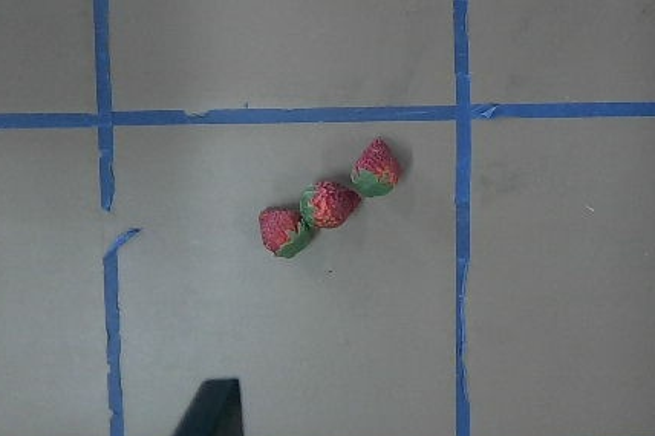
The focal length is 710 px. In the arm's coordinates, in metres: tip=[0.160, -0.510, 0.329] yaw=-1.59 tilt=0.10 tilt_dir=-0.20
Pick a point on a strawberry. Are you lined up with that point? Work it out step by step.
Strawberry: pixel (375, 172)
Going straight down, the gripper lands at: (415, 217)
Offset right in the picture ≈ -0.027 m
Offset up in the picture ≈ 0.032 m
Picture right, in the arm's axes = (cos(yaw), sin(yaw)) = (cos(-1.59), sin(-1.59)) = (-0.019, -1.000)
Picture up, in the arm's axes = (-sin(yaw), cos(yaw)) = (1.000, -0.019)
Move = offset right · picture right + offset up · picture up = -0.027 · (-0.019, -1.000) + 0.032 · (1.000, -0.019) = (0.033, 0.026) m
Target = tip + move = (0.160, -0.510) + (0.033, 0.026) = (0.193, -0.484) m
Distance to move = √(0.033² + 0.026²) = 0.042 m
Lined up (within 0.02 m)? 0.042 ≥ 0.02, so no
